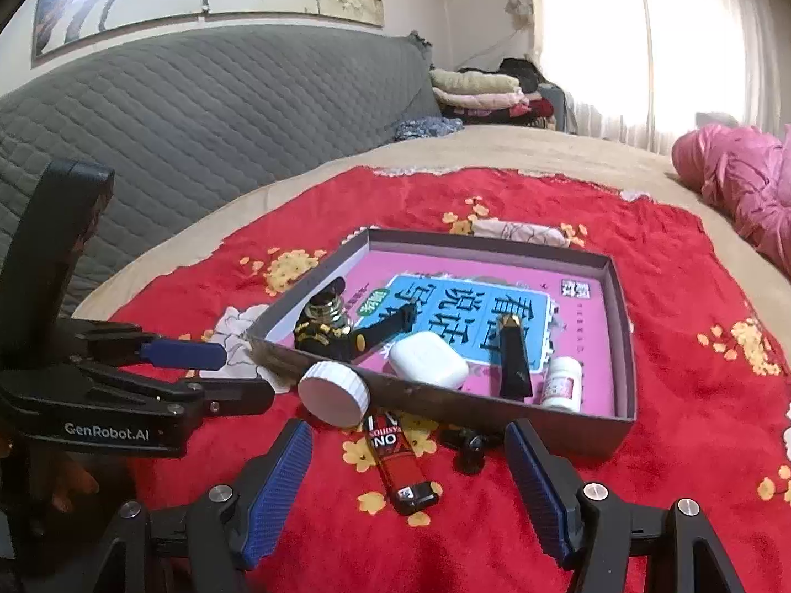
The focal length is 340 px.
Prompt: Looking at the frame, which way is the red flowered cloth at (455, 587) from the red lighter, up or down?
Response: down

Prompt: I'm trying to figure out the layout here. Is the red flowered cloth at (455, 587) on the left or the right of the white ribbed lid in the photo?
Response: right

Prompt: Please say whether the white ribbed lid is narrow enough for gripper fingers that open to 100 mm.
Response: Yes

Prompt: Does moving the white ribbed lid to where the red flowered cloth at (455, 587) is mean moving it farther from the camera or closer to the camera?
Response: closer

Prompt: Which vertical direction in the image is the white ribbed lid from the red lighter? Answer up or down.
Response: up

